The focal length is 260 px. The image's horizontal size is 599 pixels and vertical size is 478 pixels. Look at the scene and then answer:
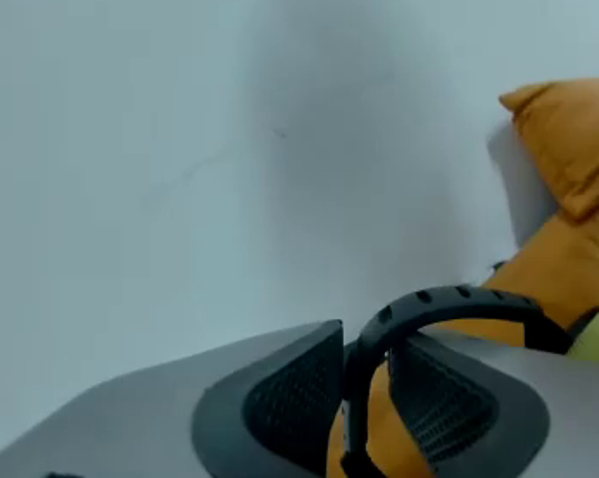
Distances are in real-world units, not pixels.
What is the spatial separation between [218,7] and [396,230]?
0.36 metres

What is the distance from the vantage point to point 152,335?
0.33 m

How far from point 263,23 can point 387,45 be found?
16.0cm

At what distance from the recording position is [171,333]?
0.33m

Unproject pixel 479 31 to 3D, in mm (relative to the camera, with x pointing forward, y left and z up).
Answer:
(242, -246, 299)

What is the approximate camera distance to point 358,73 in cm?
26.9

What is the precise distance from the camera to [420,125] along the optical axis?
11.01 inches

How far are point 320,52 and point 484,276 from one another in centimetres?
38.7

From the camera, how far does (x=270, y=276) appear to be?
0.32m

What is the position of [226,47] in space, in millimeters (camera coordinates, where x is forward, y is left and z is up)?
(268, 99, 223)

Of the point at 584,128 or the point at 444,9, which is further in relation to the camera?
the point at 444,9

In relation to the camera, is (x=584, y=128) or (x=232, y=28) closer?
(x=584, y=128)

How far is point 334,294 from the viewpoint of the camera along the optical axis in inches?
12.73

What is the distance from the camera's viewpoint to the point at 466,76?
26.0cm

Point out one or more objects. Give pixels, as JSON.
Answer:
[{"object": "black top handle", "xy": [439, 311]}]

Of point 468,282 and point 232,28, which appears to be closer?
point 232,28

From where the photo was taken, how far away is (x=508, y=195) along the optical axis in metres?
0.29

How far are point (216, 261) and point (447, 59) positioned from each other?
0.40 metres
